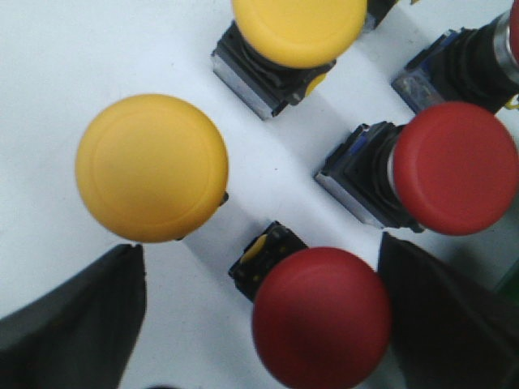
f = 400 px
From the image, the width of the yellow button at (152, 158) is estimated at 37 mm.
